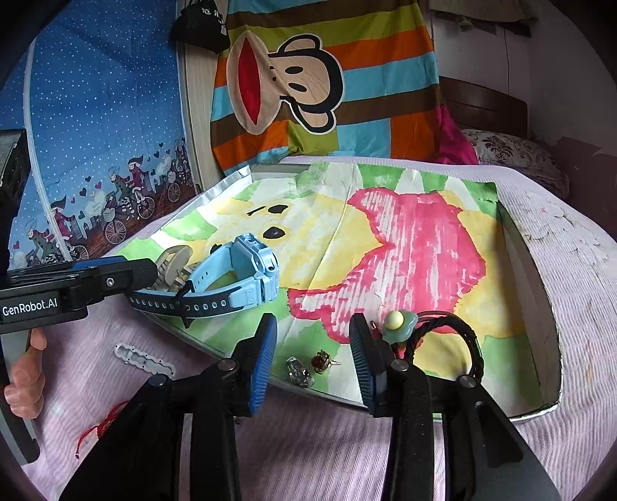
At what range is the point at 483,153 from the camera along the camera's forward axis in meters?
0.719

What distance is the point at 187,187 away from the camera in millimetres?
1039

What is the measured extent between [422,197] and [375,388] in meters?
0.228

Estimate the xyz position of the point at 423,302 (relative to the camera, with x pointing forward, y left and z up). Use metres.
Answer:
(0.159, -0.083, -0.031)

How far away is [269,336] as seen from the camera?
4.08 inches

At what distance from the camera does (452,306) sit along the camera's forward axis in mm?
153

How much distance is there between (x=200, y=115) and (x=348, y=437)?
1.398 meters

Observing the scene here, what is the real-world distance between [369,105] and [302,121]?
1.238 ft

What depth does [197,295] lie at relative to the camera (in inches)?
4.96

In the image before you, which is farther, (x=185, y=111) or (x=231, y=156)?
(x=231, y=156)

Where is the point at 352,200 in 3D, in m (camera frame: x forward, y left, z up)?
(0.262, -0.048, 0.068)

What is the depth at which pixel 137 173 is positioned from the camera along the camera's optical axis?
0.689 meters

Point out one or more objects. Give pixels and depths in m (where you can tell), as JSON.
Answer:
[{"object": "black braided band", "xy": [463, 339]}, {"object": "string", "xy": [100, 428]}, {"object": "silver ring", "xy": [299, 372]}, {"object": "green egg-shaped clip", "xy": [399, 325], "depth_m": 0.124}, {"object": "small brown stud earring", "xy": [322, 360], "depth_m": 0.127}]

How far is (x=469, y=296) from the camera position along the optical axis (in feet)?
0.513

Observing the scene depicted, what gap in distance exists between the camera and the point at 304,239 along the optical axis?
22.7 cm

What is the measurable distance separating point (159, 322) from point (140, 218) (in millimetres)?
874

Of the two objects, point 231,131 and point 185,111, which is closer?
point 185,111

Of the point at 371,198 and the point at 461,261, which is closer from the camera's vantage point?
the point at 461,261
